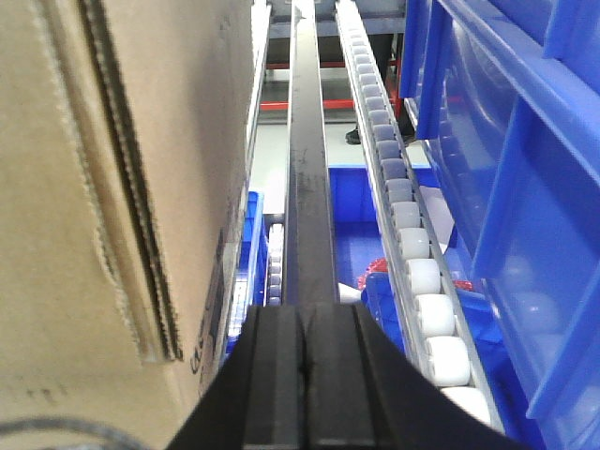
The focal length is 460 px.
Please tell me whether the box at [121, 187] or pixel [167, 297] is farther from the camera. pixel [167, 297]
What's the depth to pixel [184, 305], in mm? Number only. 162
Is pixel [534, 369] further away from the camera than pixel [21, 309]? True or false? True
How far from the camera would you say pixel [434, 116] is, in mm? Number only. 447
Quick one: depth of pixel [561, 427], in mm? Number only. 233
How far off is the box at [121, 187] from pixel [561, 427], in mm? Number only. 238
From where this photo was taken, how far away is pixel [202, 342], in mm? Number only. 205
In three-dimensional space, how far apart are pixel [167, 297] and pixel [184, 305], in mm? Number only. 18
